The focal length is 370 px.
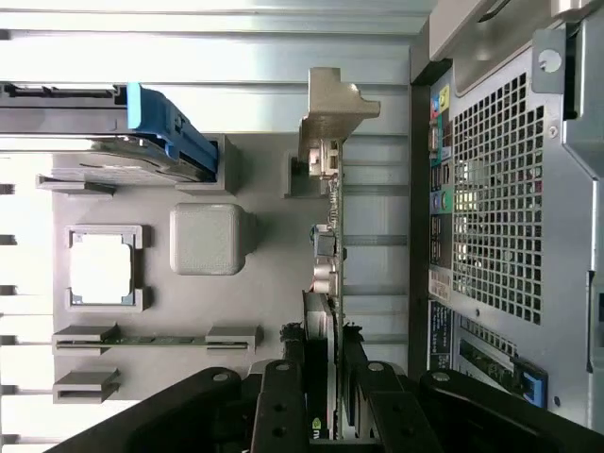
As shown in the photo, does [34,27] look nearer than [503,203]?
No

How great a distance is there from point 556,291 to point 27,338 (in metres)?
0.36

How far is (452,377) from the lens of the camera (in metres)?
0.10

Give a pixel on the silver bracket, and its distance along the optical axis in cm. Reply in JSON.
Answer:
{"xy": [331, 109], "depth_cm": 11.1}

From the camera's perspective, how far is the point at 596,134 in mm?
141

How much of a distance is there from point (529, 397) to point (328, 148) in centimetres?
13.4

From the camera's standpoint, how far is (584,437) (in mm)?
75

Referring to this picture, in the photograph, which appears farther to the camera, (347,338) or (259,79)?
(259,79)

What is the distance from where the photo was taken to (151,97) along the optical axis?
0.439 ft

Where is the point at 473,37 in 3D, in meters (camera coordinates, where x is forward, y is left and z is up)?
(0.222, -0.104, 0.117)

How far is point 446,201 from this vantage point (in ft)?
0.81

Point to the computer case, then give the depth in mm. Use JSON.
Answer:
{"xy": [491, 188], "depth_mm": 192}

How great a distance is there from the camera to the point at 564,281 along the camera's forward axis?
139 mm

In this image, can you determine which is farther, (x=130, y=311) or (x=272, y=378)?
(x=130, y=311)

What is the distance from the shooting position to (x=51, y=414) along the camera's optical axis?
0.976 ft

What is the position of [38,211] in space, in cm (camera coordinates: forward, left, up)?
(29.1, 20.8, 1.5)

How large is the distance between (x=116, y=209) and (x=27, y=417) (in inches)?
7.35

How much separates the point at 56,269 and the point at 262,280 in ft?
0.52

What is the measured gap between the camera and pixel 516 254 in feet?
0.56
